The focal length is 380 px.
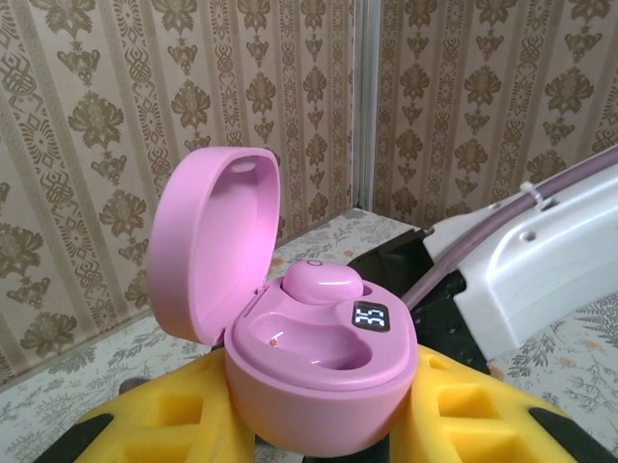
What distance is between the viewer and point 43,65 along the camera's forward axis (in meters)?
0.438

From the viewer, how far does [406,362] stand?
0.069 m

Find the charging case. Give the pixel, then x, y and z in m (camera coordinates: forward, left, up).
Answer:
(319, 371), at (0.062, -0.001, -0.023)

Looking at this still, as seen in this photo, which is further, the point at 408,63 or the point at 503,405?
the point at 408,63

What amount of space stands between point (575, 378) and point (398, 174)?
0.554 metres

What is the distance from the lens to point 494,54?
2.178ft

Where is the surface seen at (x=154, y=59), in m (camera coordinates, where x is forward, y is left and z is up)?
(0.526, 0.222, 0.244)

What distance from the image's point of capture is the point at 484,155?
0.739m

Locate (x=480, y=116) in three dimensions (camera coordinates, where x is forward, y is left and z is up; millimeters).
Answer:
(718, -323, 223)

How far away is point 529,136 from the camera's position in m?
0.672

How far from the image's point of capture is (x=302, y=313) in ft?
0.281

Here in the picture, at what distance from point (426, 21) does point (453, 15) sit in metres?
0.054

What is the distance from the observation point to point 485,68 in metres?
0.683

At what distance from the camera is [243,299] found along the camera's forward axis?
95 mm

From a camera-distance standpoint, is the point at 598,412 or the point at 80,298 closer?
the point at 598,412

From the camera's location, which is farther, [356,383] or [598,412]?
[598,412]

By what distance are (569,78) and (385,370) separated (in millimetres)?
727

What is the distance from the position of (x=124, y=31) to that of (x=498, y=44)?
23.67 inches
